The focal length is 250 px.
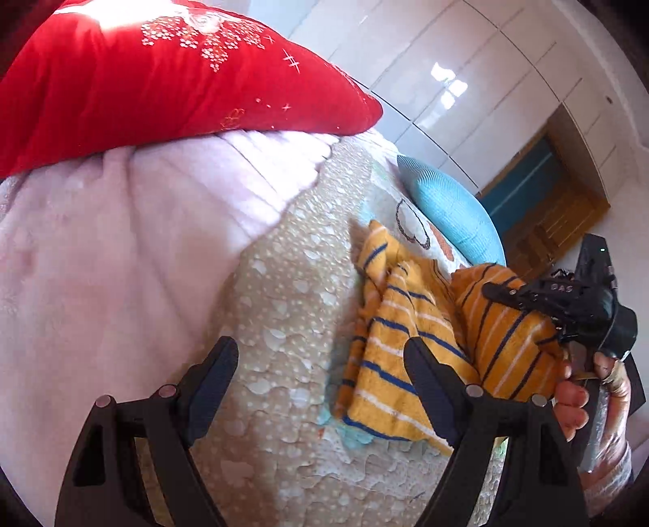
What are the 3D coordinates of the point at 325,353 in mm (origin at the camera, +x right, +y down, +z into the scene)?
(4, 62, 182)

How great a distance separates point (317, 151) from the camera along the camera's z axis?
449 mm

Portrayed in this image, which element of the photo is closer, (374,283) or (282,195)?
(374,283)

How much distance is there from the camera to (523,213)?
2.523 metres

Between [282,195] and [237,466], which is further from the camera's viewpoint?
[282,195]

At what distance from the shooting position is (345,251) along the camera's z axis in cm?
27.9

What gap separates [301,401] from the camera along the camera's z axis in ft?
0.477

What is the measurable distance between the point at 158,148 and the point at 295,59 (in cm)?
22.6

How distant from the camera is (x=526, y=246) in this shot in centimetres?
228.1

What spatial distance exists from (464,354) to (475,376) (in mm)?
28

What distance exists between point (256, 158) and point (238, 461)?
320 mm

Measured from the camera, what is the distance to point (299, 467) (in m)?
0.112

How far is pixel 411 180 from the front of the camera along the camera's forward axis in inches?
23.12

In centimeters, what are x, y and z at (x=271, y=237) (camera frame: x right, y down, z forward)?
(-4.3, -2.9, 21.4)

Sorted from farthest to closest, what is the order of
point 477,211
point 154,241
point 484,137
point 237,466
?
point 484,137 → point 477,211 → point 154,241 → point 237,466

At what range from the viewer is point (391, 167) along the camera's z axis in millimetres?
864

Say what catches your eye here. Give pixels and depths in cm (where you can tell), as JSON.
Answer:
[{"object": "yellow sweater", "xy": [389, 357], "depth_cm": 16.7}, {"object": "quilted bedspread", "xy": [283, 307], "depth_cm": 18.2}, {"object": "red pillow", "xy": [162, 81]}, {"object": "pale pink blanket", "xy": [101, 264]}]

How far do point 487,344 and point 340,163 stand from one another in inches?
15.38
